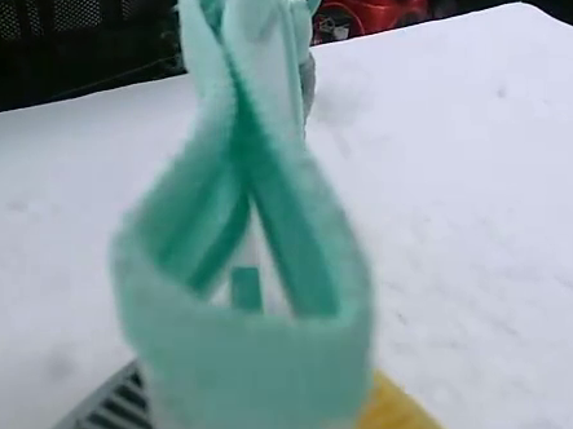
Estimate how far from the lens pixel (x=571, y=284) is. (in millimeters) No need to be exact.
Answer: 350 mm.
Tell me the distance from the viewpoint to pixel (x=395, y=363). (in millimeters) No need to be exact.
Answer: 300 mm.
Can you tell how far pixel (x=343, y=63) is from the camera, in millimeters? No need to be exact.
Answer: 560 mm.
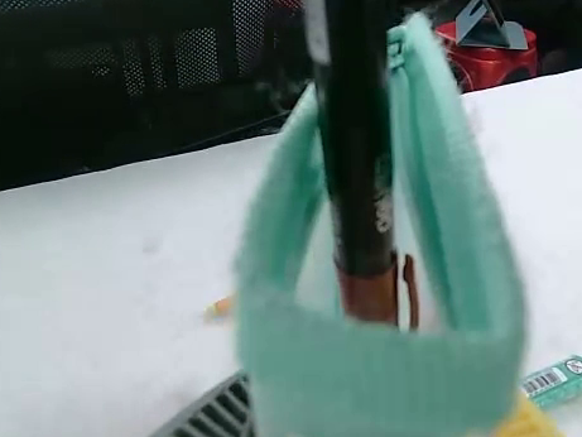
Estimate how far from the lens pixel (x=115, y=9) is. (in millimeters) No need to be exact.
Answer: 530 mm.
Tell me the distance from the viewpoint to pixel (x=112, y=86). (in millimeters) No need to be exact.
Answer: 595 mm.
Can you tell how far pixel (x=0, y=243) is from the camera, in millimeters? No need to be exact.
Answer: 412 mm.
